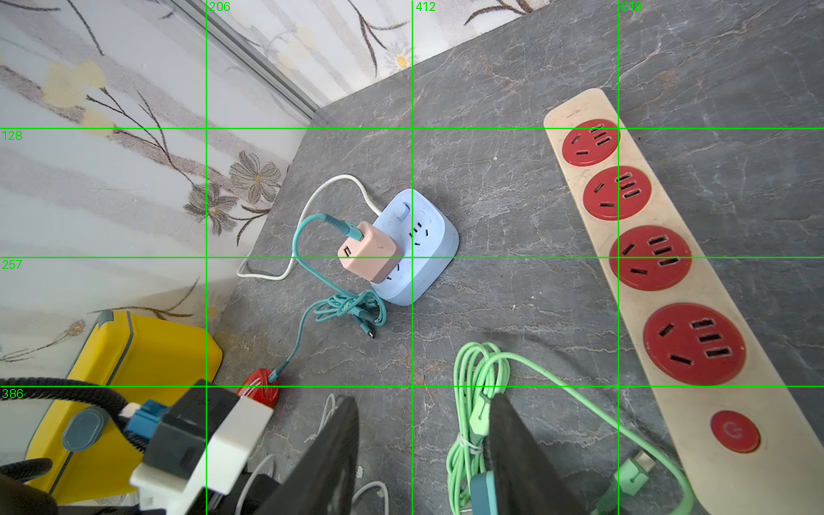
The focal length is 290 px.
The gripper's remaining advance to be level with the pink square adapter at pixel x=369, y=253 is 165 mm.
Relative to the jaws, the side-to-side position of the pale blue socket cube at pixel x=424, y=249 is 5 mm right.
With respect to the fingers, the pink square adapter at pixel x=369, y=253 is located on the left.
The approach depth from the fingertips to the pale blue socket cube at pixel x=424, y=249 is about 179 mm.
